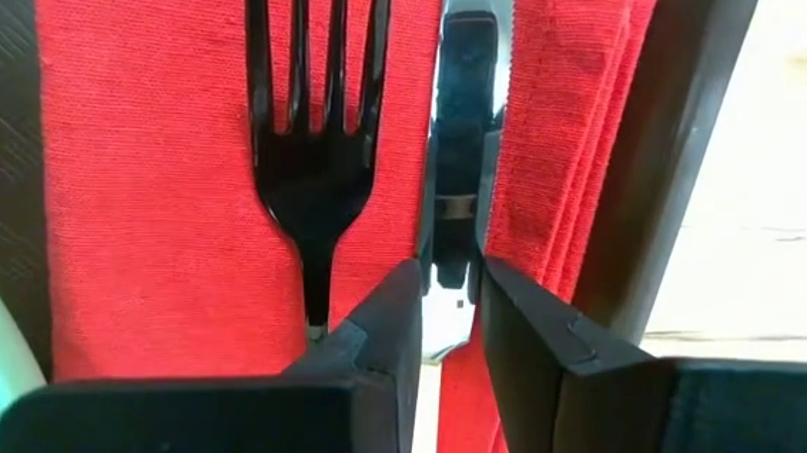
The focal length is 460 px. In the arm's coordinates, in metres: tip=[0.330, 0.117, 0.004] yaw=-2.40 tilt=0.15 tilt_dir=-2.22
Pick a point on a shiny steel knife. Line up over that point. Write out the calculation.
Shiny steel knife: at (465, 110)
Where the gripper would land: (446, 271)
Offset right in the image: about 0.004 m
Offset up in the image: about 0.038 m
Image right, in the arm's axes = (cos(yaw), sin(yaw)) = (cos(-2.40), sin(-2.40)) = (-0.737, -0.675)
Image up, in the arm's axes = (-sin(yaw), cos(yaw)) = (0.675, -0.737)
Move = offset right * image right + offset up * image up = 0.004 * (-0.737, -0.675) + 0.038 * (0.675, -0.737) = (0.023, -0.031) m
Target = tip + move = (0.330, 0.117) + (0.023, -0.031) = (0.353, 0.086) m
Length of the move = sqrt(0.023^2 + (-0.031)^2) = 0.039 m
Already lined up (within 0.02 m)? 0.039 >= 0.02, so no
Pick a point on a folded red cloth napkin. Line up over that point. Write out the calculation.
Folded red cloth napkin: at (139, 154)
Where the gripper would land: (446, 271)
Offset right in the image: about -0.064 m
Offset up in the image: about 0.030 m
Image right, in the arm's axes = (cos(yaw), sin(yaw)) = (cos(-2.40), sin(-2.40)) = (-0.737, -0.675)
Image up, in the arm's axes = (-sin(yaw), cos(yaw)) = (0.675, -0.737)
Move = offset right * image right + offset up * image up = -0.064 * (-0.737, -0.675) + 0.030 * (0.675, -0.737) = (0.067, 0.021) m
Target = tip + move = (0.330, 0.117) + (0.067, 0.021) = (0.397, 0.138) m
Length of the move = sqrt(0.067^2 + 0.021^2) = 0.070 m
Already lined up (within 0.02 m)? 0.070 >= 0.02, so no
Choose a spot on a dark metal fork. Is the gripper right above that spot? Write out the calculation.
Dark metal fork: at (315, 174)
Where the gripper would land: (446, 271)
Offset right in the image: about -0.029 m
Offset up in the image: about 0.025 m
Image right, in the arm's axes = (cos(yaw), sin(yaw)) = (cos(-2.40), sin(-2.40)) = (-0.737, -0.675)
Image up, in the arm's axes = (-sin(yaw), cos(yaw)) = (0.675, -0.737)
Move = offset right * image right + offset up * image up = -0.029 * (-0.737, -0.675) + 0.025 * (0.675, -0.737) = (0.038, 0.001) m
Target = tip + move = (0.330, 0.117) + (0.038, 0.001) = (0.368, 0.118) m
Length of the move = sqrt(0.038^2 + 0.001^2) = 0.038 m
Lined up (within 0.02 m)? 0.038 >= 0.02, so no
